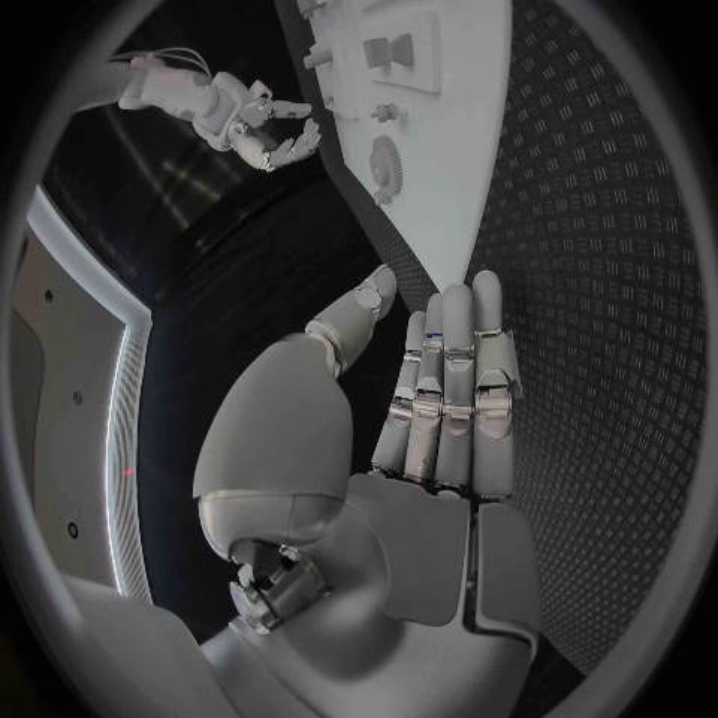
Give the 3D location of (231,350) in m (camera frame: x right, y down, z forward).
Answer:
(-0.640, -0.034, 0.897)

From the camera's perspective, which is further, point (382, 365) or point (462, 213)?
point (382, 365)

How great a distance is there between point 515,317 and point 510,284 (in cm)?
2.3

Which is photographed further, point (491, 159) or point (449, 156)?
point (449, 156)

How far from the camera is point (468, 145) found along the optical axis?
0.323 feet

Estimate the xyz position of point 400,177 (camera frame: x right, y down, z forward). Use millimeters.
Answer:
(46, -168, 199)

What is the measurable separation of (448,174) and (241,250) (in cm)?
131.0

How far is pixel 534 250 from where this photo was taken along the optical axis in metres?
0.094

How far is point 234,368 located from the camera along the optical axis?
0.868 metres

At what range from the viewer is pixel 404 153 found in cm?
17.1

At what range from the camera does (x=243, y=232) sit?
1.121 meters

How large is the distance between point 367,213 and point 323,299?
51.6 centimetres

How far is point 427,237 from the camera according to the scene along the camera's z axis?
213 millimetres

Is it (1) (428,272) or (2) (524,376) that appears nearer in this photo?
(2) (524,376)

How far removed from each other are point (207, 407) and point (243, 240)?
2.773 feet

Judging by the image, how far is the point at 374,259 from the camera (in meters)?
0.891

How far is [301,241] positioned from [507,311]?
3.535 feet

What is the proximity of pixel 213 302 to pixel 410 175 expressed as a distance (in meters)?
1.241

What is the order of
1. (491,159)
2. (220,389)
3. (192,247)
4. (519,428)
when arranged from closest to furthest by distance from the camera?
(491,159) < (519,428) < (220,389) < (192,247)

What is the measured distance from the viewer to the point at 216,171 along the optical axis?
0.827 m

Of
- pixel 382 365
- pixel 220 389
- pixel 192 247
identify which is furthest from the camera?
pixel 192 247

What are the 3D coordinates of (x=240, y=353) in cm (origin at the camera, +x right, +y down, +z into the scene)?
(-57.6, -2.1, 88.4)

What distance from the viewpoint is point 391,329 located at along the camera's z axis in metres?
0.785
